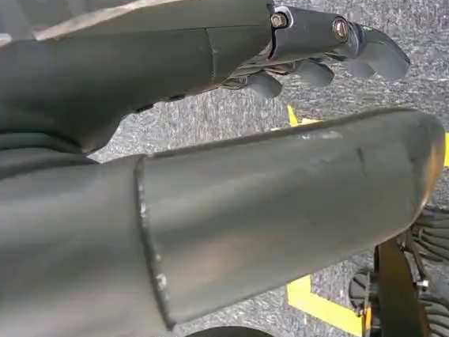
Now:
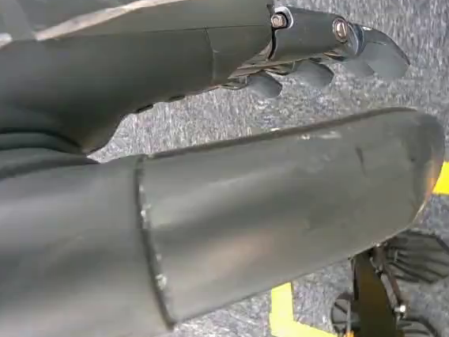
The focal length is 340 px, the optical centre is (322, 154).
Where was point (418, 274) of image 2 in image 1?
[443, 254]
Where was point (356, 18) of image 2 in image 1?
out of view
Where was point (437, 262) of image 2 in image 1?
out of view
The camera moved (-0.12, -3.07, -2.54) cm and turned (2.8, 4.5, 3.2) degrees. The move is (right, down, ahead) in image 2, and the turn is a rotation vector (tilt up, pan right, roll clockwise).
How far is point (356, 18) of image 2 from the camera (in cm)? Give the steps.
In image 1: out of view, so can't triangulate
Depth ~ 65.3 cm
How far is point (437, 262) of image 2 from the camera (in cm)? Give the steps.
In image 1: out of view, so can't triangulate
Depth ~ 65.0 cm
